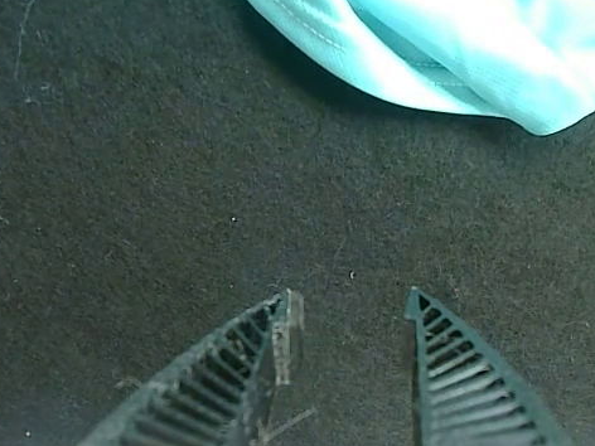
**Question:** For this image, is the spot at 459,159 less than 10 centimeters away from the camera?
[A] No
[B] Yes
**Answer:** [A]

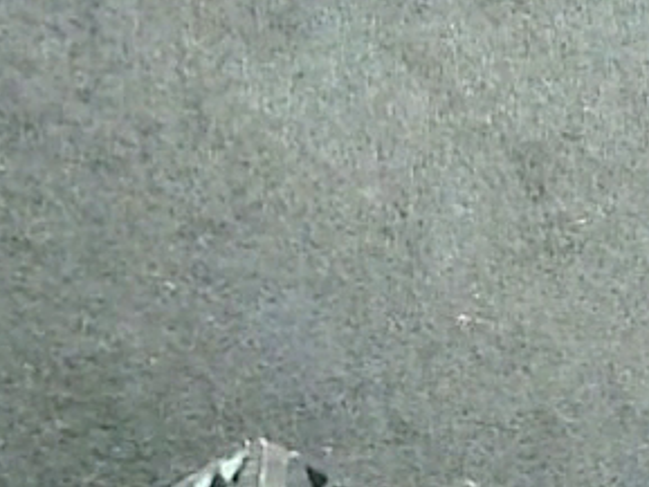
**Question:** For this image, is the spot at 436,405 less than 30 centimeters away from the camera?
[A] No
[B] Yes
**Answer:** [B]

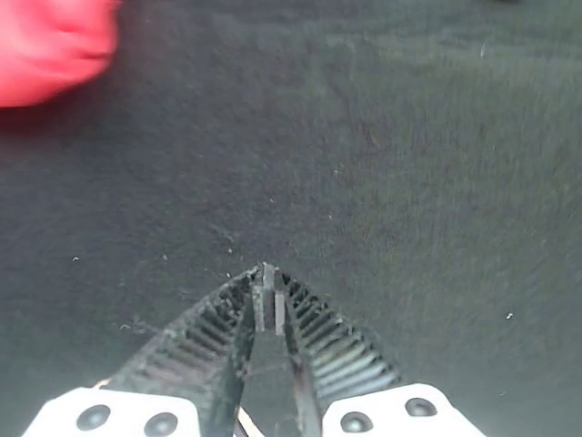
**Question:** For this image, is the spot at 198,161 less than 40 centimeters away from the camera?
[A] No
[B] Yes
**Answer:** [B]

